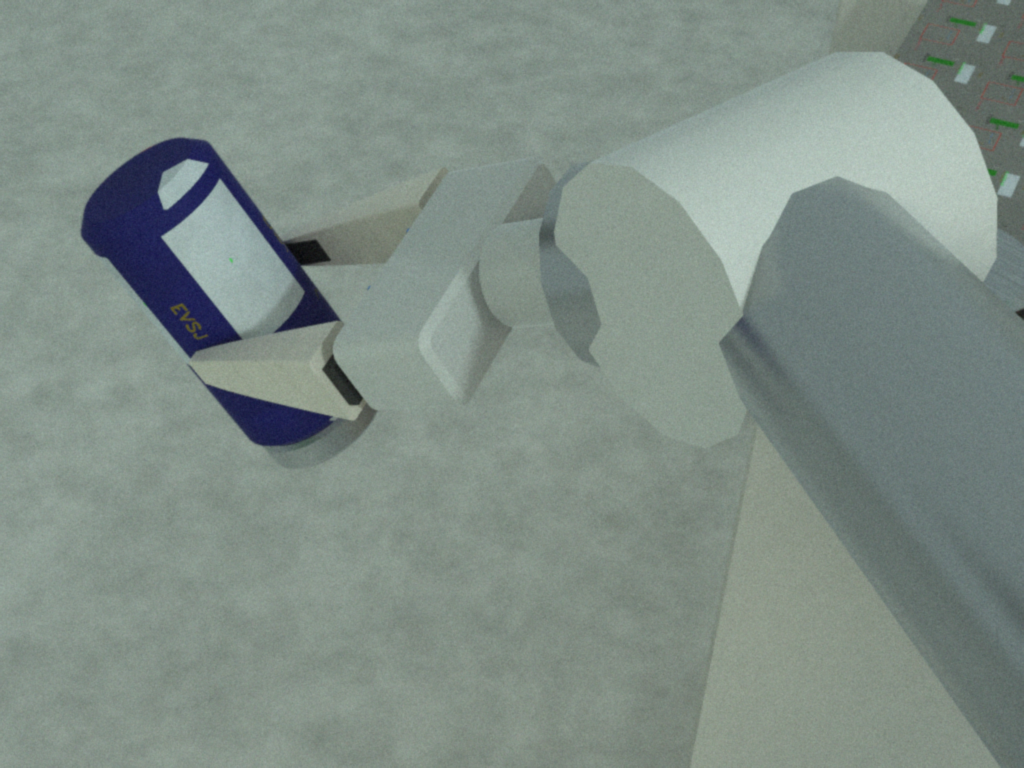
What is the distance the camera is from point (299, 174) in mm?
2554

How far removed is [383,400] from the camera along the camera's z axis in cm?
60.4

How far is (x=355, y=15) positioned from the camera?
2.92 metres

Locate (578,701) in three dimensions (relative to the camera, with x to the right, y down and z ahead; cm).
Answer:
(7.5, 35.7, 178.4)

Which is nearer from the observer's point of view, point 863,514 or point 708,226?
point 863,514

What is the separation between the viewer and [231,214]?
2.159 ft

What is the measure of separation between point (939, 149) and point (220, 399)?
0.34 m

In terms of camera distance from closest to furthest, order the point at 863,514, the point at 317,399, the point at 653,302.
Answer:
the point at 863,514 < the point at 653,302 < the point at 317,399

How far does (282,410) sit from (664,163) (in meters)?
0.27

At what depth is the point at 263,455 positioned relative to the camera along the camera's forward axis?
2084 mm

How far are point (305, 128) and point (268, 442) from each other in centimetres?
200.7

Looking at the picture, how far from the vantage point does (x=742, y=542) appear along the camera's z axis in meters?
0.75

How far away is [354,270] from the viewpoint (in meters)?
2.37

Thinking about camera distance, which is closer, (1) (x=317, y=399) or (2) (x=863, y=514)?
(2) (x=863, y=514)

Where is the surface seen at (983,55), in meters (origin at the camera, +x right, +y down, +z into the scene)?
(0.287, -0.200, 0.965)

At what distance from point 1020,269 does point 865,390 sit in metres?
0.35

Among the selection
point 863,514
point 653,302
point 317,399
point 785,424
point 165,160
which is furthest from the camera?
point 165,160

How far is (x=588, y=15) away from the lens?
2.90 metres

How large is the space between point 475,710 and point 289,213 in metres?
0.99

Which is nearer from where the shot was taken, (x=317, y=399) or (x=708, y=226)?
(x=708, y=226)

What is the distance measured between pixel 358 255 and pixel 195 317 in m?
0.08

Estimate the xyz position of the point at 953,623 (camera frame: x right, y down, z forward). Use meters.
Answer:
(0.101, 0.055, 0.363)

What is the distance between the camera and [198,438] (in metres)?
2.11
